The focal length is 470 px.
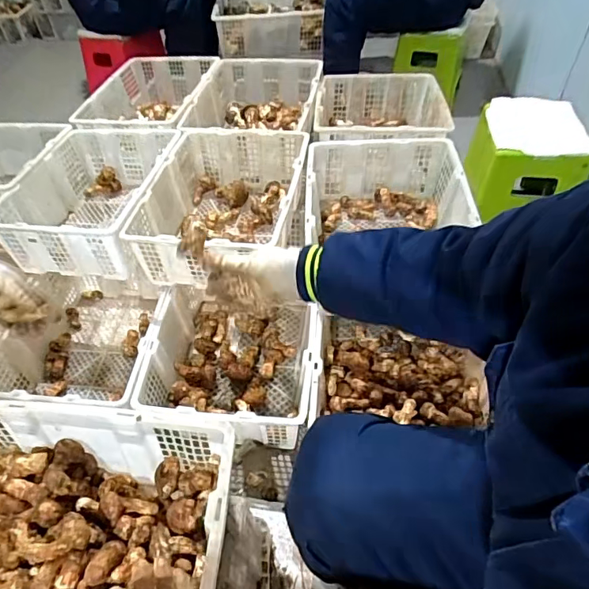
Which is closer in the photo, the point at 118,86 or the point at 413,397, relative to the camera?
the point at 413,397

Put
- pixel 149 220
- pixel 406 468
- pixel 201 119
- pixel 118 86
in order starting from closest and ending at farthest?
pixel 406 468
pixel 149 220
pixel 201 119
pixel 118 86

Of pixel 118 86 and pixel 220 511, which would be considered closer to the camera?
pixel 220 511

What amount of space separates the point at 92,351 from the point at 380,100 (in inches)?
48.43

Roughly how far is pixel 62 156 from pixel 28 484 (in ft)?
3.183

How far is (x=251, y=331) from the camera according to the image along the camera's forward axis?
1221 mm

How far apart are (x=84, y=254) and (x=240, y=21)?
4.164 ft

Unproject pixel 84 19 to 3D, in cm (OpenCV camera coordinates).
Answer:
(-82.7, -107.8, 182.8)

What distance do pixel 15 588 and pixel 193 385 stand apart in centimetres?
58.4

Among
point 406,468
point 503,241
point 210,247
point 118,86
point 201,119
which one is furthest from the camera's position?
point 118,86

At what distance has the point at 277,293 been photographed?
2.119 ft

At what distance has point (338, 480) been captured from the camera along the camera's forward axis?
1.662ft

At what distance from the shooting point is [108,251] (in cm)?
103.8

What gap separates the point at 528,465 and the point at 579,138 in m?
1.164

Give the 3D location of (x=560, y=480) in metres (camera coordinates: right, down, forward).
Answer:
(0.146, 0.103, 0.273)

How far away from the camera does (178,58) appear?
1.661 m

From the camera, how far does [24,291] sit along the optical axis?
0.696 meters

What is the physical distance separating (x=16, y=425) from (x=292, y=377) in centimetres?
62.9

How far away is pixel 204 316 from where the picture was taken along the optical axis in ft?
4.017

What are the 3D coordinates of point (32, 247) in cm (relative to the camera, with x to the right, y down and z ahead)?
(-61.6, -11.1, 106.6)

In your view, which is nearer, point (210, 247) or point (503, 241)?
point (503, 241)

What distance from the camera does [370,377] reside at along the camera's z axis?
1.061 m

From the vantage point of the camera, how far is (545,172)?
51.47 inches
